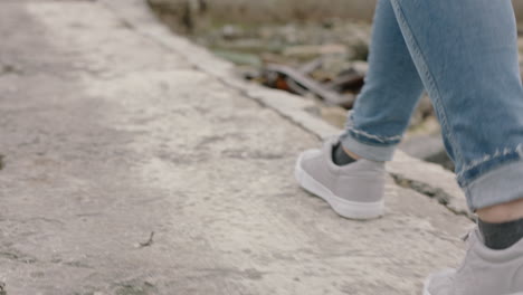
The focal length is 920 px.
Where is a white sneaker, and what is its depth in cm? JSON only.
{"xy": [343, 182], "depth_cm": 218.3}
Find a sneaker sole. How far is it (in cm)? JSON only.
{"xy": [336, 200], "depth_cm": 220.2}
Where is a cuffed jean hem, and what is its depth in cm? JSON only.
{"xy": [368, 149], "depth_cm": 211.5}
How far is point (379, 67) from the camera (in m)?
2.031
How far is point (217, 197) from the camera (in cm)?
229.4
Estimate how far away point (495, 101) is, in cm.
159.6
